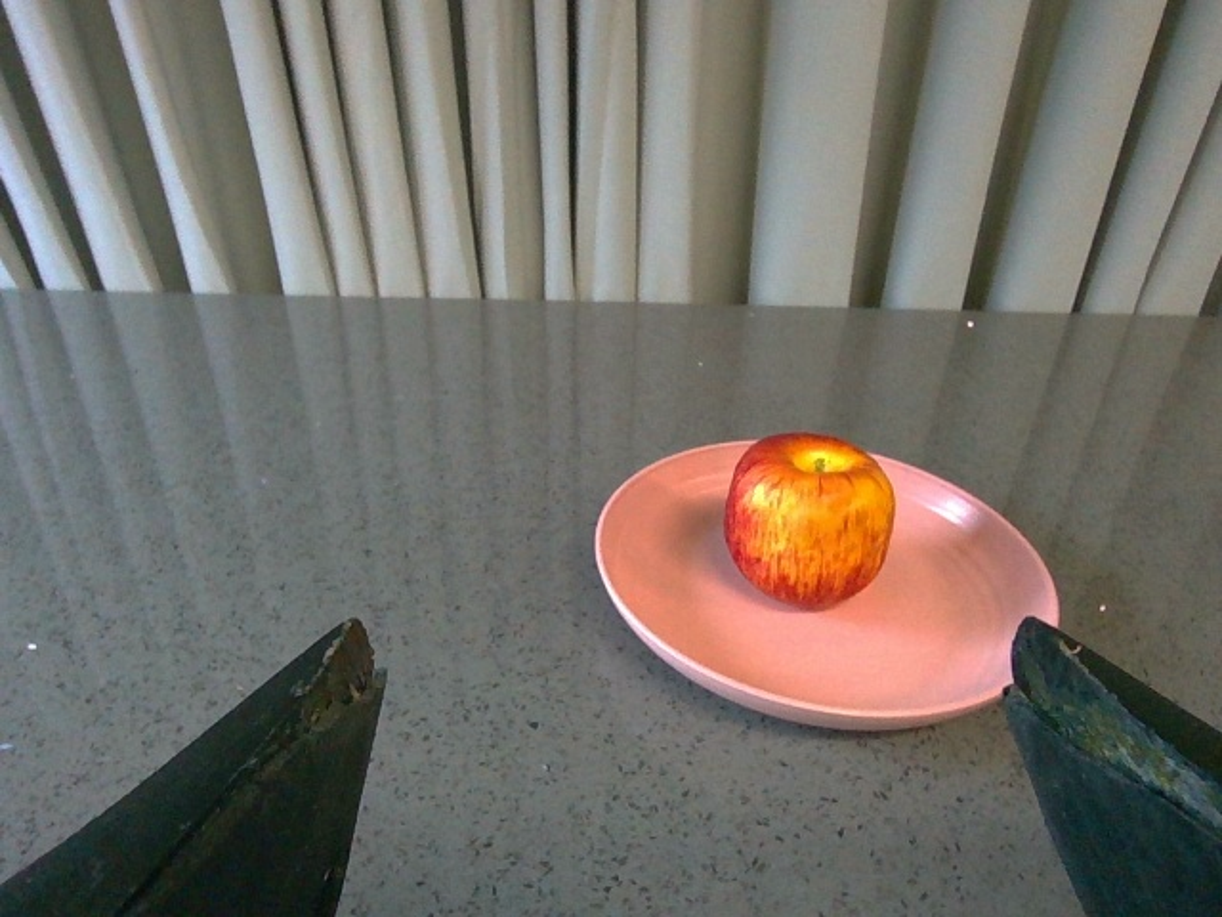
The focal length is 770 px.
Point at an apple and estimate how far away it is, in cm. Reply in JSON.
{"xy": [810, 520], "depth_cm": 30.1}
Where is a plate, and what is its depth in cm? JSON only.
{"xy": [917, 661], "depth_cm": 30.9}
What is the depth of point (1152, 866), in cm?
7.5
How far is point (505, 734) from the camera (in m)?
0.28
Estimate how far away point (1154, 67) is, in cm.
62.7
